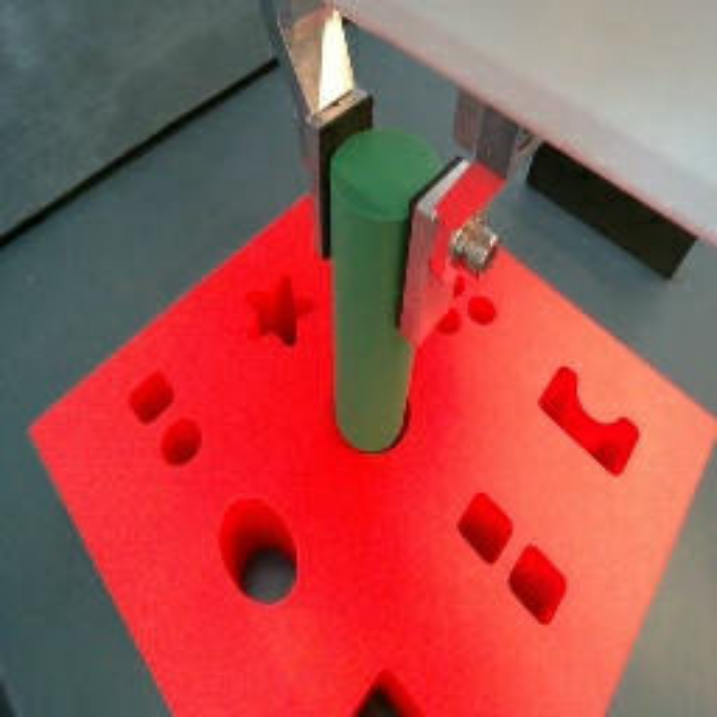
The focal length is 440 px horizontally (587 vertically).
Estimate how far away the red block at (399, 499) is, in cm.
18.8
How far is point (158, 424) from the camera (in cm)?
20.0
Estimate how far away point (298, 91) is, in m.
0.125
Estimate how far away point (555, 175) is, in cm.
33.3
